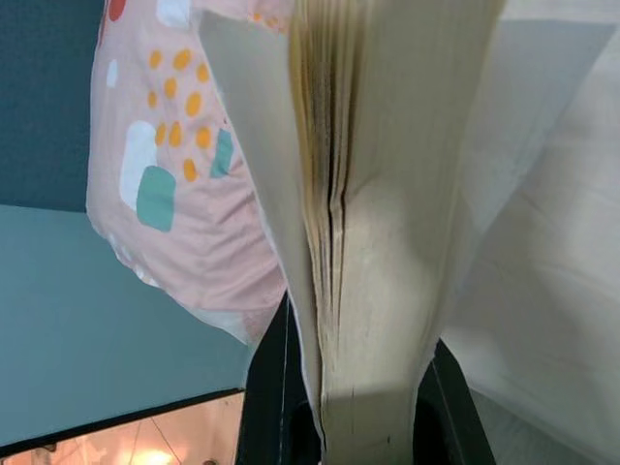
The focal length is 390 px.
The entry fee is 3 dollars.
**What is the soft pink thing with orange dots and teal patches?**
A pillow.

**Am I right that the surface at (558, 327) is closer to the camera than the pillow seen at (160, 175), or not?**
yep

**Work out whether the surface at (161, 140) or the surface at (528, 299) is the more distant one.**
the surface at (161, 140)

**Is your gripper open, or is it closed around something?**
My gripper is closed around a book.

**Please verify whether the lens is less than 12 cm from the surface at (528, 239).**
nope

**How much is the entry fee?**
The entry fee is 3 dollars.

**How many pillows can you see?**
There is one pillow.

